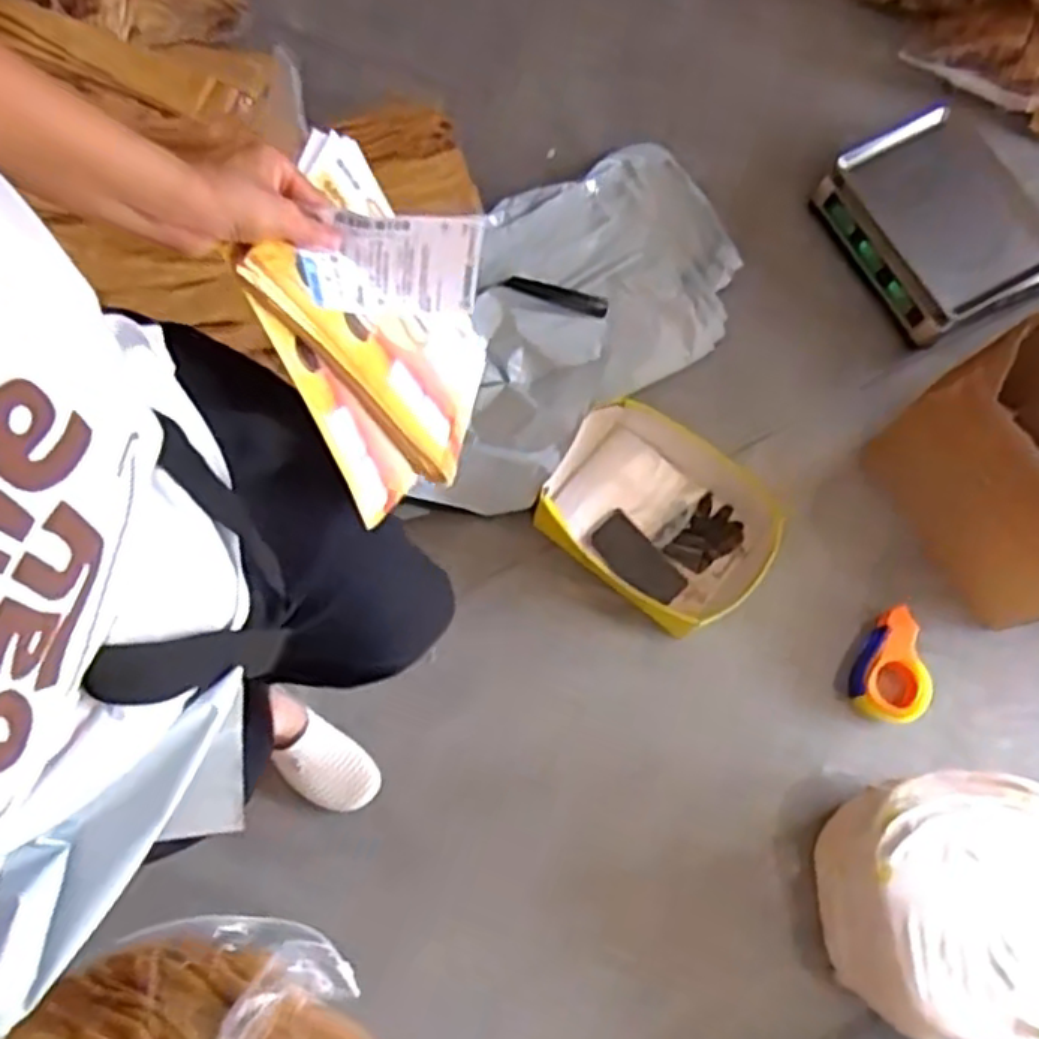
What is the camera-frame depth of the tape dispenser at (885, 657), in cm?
132.1
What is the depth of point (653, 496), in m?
1.320
